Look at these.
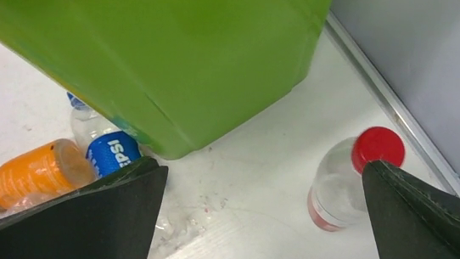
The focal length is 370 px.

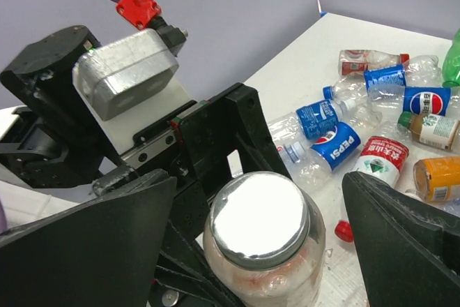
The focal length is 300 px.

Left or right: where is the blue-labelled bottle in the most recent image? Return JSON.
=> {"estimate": "right"}
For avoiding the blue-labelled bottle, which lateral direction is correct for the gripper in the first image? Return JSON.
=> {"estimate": "right"}
